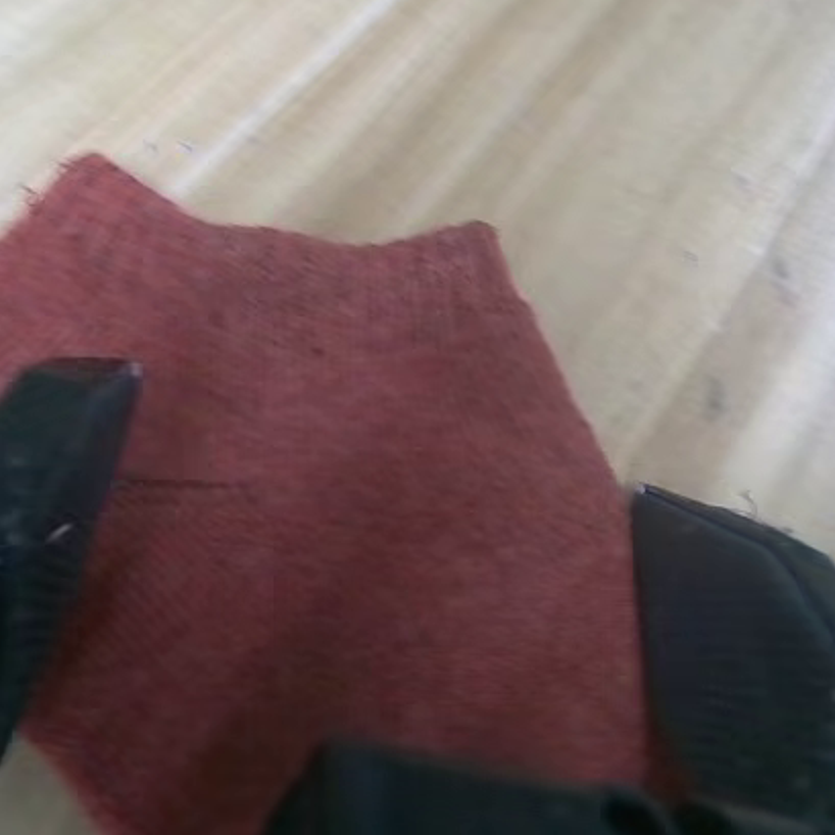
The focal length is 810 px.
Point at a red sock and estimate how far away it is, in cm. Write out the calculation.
Location: (364, 537)
Endpoints: (78, 607), (556, 372)
Size in pixels = sqrt((556 - 78)**2 + (607 - 372)**2) = 533 px
Actual size ~ 6.5 cm
Depth = focal length * actual size / size in pixels = 810 * 6.5 / 533 = 9.9 cm
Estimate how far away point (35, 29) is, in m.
0.15
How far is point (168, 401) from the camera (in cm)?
10.1
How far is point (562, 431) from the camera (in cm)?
10.0
